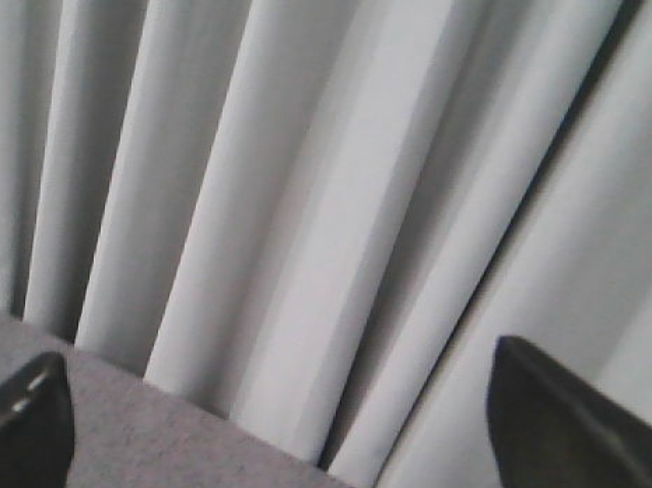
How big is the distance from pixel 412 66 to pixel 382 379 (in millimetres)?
266

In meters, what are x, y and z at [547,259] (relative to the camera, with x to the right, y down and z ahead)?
(0.164, 0.011, 0.529)

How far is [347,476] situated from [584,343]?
238mm

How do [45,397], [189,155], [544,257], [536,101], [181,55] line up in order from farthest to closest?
[189,155] → [181,55] → [544,257] → [536,101] → [45,397]

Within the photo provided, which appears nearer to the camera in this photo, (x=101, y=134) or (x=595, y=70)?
(x=595, y=70)

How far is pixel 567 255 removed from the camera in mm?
526

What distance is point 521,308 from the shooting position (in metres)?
0.546

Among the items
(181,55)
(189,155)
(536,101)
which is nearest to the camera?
(536,101)

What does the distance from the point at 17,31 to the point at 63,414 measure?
0.607m

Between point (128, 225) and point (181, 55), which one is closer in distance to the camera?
point (181, 55)

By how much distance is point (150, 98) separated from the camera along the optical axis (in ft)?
1.964

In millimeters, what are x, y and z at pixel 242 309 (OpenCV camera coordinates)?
(-80, 63, 664)

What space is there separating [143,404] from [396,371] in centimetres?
23.8

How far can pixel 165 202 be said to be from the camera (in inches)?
25.74

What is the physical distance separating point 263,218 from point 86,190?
188 millimetres

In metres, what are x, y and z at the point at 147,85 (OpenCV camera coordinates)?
(-0.157, -0.139, 0.592)

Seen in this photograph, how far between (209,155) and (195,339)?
17.5cm

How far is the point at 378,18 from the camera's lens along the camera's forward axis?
535 millimetres

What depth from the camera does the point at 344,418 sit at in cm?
64.7

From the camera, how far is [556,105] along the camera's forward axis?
49.5 cm

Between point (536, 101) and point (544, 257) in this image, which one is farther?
point (544, 257)

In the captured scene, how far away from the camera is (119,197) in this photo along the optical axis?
0.633 m

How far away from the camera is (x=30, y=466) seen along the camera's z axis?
0.092 meters
